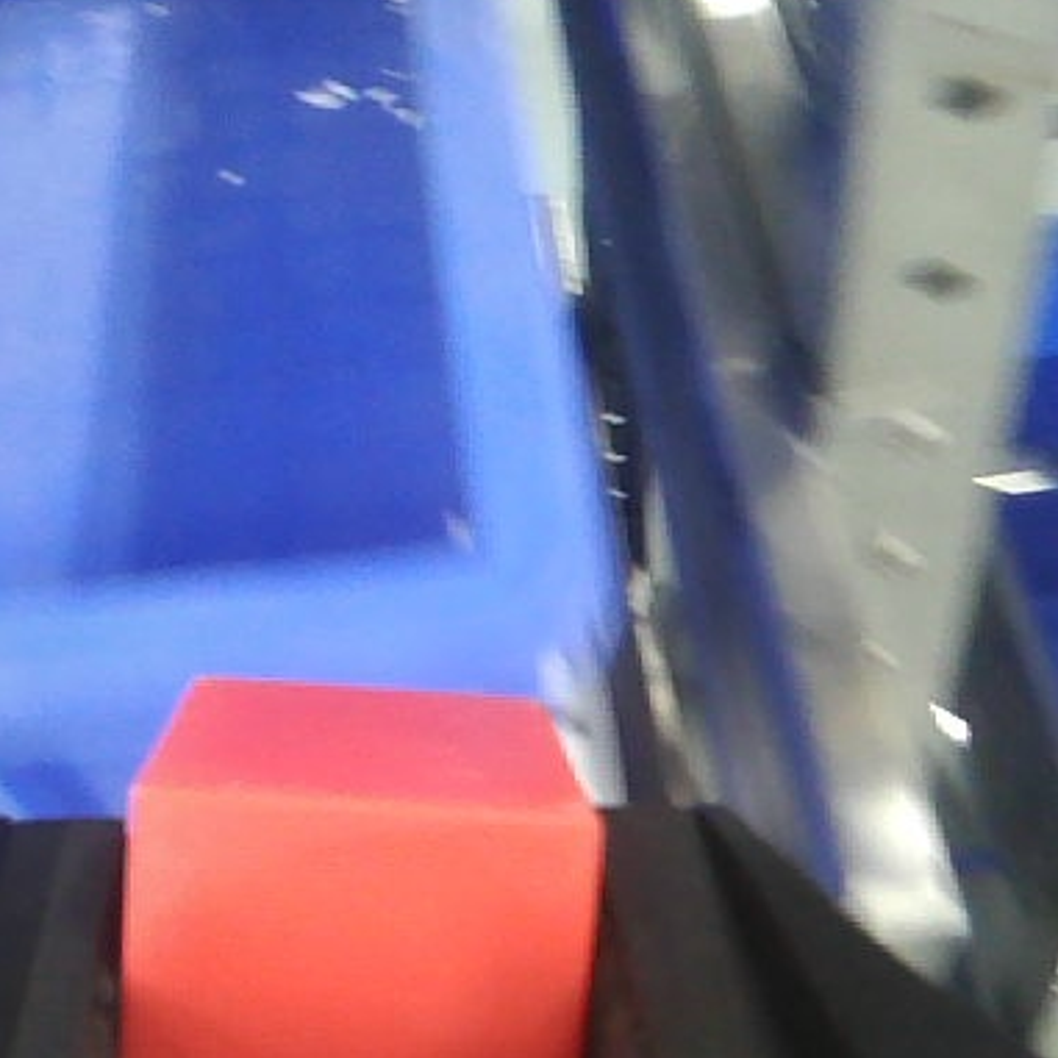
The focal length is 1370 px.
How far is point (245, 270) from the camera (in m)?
0.494
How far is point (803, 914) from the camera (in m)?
0.089
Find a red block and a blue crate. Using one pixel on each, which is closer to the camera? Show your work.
Red block: pixel (365, 870), depth ≈ 9.3 cm
Blue crate: pixel (12, 323), depth ≈ 49.6 cm
Compare the depths: 9.3 < 49.6
Closer: red block
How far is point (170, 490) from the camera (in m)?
0.440
